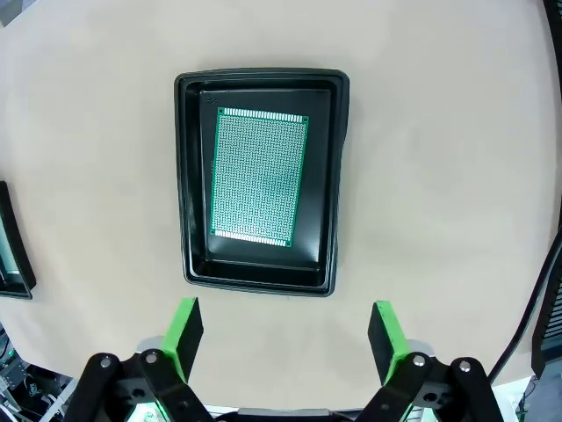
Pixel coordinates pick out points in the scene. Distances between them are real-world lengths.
Query: How far are pixel x=163, y=120 and pixel x=215, y=73 from each other?
Result: 8.0 cm
Query: Which would the camera see as farther away: pixel x=71, y=126 or pixel x=215, y=73?
Result: pixel x=71, y=126
Query: Pixel x=462, y=61 is how far from the camera?
Result: 21.9 cm
Query: how far pixel x=506, y=58 from pixel x=376, y=41
Result: 12.9 cm
Query: Is pixel x=241, y=328 further back in the scene than pixel x=163, y=120?
Result: yes
